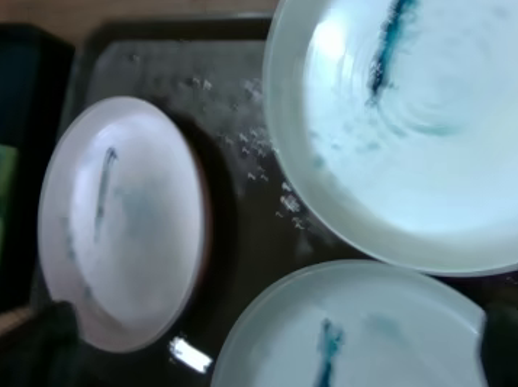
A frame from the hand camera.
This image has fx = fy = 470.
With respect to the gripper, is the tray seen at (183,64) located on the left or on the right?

left

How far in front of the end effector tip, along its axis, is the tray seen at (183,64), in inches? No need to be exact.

11 in

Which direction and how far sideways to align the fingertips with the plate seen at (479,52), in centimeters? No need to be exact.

9 cm to the right

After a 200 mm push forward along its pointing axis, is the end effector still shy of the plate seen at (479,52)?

nope

